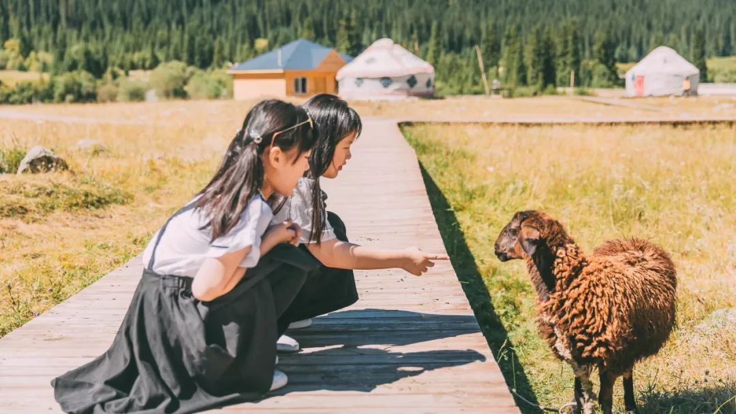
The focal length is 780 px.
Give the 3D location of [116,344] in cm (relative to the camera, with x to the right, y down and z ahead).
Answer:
(-99, 54, 307)

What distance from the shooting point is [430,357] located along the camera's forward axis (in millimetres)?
3547

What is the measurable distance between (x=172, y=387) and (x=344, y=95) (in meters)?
40.4

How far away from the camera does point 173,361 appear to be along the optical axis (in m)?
2.98

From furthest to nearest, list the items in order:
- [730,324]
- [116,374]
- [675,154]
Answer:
[675,154] → [730,324] → [116,374]

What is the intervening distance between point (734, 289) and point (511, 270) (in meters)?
1.85

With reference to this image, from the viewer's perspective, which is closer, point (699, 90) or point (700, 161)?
point (700, 161)

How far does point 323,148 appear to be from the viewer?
149 inches

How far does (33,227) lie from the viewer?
7.98 metres

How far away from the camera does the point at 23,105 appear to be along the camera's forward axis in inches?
1655

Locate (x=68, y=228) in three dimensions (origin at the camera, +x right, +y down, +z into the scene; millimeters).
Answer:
(-3128, 224, 8148)

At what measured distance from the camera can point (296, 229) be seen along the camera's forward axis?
3070 mm

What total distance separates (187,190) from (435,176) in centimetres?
367

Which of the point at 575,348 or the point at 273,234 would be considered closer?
the point at 273,234

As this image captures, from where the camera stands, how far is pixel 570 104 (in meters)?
32.2

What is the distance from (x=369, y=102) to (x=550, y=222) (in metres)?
28.3

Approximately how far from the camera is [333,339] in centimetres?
382

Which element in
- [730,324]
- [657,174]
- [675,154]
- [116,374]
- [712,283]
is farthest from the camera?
[675,154]

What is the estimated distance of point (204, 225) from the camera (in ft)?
9.72

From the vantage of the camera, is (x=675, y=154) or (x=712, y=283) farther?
(x=675, y=154)

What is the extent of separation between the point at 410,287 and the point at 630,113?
981 inches

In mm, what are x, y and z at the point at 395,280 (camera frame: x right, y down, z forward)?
(177, 474, 5000)

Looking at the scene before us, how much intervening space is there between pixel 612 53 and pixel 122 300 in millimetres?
65283
